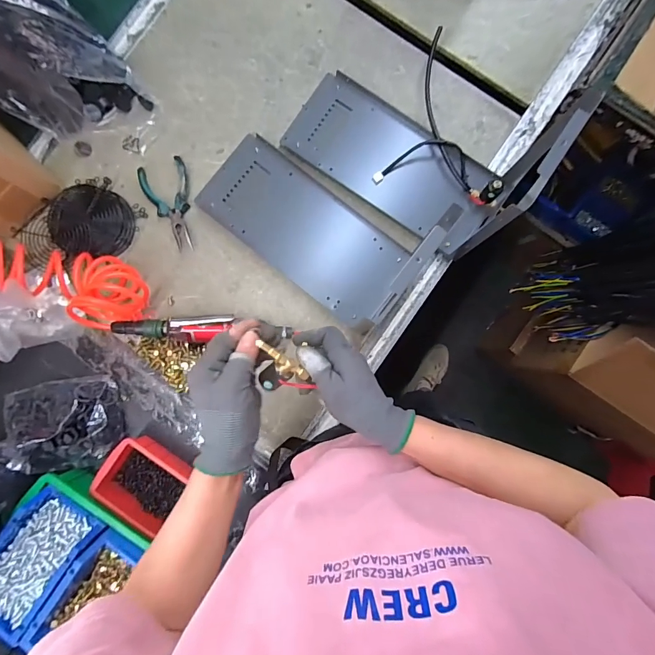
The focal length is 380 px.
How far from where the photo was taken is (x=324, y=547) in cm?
26.9

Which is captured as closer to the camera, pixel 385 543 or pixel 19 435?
pixel 385 543

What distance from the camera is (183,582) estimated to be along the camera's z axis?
1.121ft

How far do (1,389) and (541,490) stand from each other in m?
0.779

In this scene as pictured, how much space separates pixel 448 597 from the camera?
0.217 metres

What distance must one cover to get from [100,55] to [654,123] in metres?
0.922

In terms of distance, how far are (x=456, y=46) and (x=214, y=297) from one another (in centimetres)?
60.9

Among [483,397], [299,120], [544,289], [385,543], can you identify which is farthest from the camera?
[483,397]

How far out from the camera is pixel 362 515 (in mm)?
292

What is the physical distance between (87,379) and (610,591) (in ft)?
2.193

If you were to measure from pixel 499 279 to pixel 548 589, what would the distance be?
1.242 metres

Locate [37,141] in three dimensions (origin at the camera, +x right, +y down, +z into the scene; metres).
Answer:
(-0.475, -0.305, 0.624)

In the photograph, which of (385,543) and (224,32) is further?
(224,32)

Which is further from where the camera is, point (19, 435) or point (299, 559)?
point (19, 435)

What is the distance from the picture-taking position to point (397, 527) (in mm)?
272

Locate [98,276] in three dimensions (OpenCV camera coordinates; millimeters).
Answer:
(-336, -76, 559)

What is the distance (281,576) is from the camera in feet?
0.843

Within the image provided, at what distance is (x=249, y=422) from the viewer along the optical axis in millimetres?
364

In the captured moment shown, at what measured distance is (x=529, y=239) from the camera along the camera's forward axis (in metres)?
1.184

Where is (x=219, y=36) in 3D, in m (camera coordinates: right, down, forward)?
(-0.188, -0.507, 0.663)

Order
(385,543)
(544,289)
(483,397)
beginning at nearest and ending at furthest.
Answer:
(385,543)
(544,289)
(483,397)

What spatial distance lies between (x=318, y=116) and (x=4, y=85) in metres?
0.490

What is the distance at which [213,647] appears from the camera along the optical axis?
0.740ft
